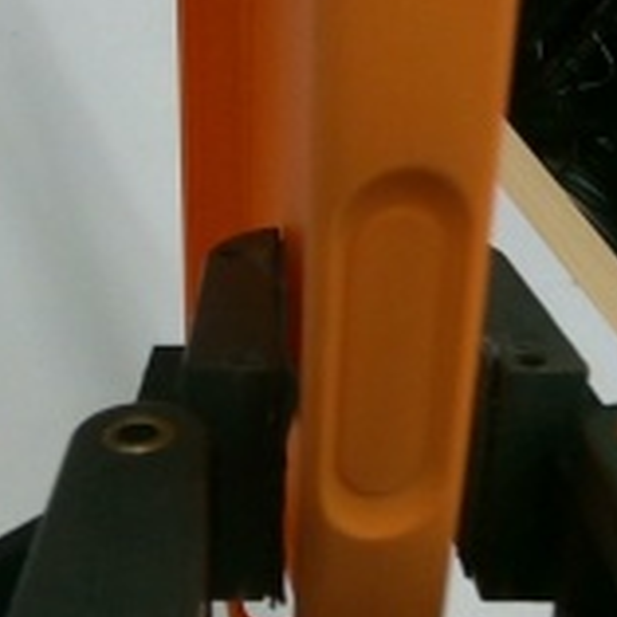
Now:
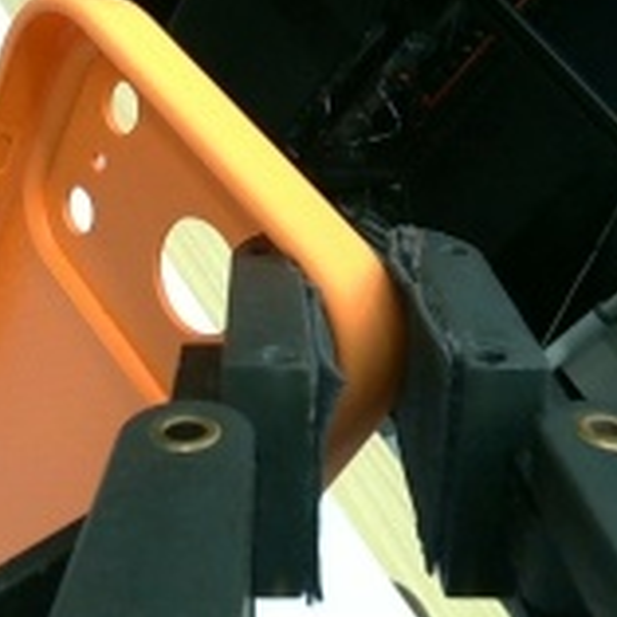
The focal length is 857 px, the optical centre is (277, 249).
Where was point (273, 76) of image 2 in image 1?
hidden
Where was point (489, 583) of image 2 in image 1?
on the gripper
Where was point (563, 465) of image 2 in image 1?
on the gripper
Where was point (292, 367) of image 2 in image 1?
on the gripper
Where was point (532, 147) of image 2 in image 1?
out of view
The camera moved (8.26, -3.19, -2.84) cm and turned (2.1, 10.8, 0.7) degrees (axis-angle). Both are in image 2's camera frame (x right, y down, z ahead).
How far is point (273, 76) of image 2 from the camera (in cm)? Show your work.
In image 1: hidden, so can't triangulate
Estimated depth: about 166.3 cm
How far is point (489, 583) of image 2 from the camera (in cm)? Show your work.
In image 1: it moves with the camera, so can't triangulate
Estimated depth: about 7.7 cm
